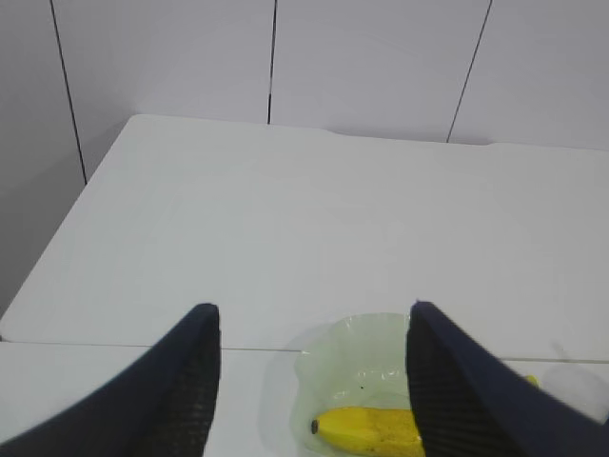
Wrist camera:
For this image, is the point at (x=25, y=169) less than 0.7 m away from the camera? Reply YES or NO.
NO
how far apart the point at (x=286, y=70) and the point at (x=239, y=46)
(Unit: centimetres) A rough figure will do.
Best guess: 10 cm.
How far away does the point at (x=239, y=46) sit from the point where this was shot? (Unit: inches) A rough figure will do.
The depth is 34 in.
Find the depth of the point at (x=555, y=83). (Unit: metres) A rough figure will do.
It's about 0.96 m away.
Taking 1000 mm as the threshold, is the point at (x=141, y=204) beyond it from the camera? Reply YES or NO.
NO
